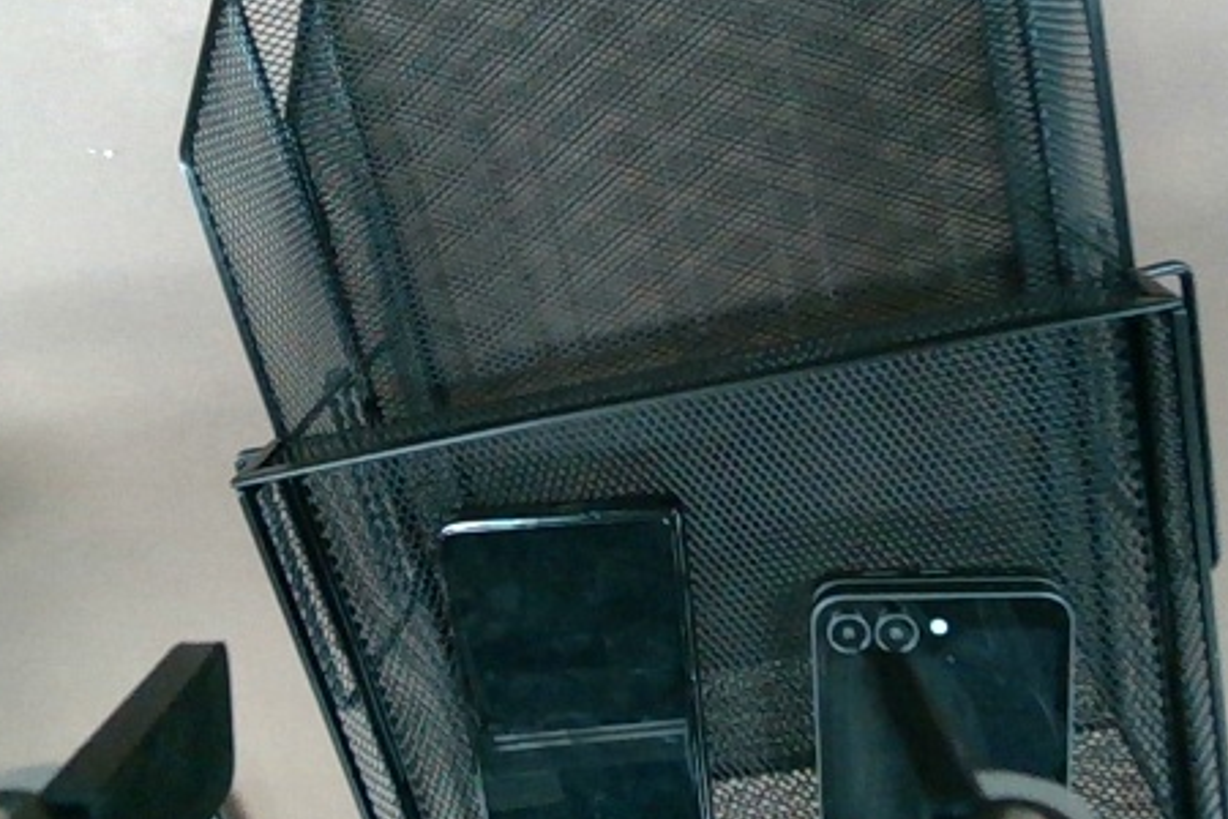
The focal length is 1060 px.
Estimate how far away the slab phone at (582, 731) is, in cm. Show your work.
Actual size ≈ 6.8 cm
Edges: (477, 742), (697, 720)
Size in pixels = √((697 - 477)² + (742 - 720)²) = 221 px
Depth = focal length · actual size / size in pixels = 1060 · 6.8 / 221 = 32.6 cm
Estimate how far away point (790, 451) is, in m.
0.300
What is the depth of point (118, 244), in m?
0.437
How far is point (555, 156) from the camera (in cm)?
40.6
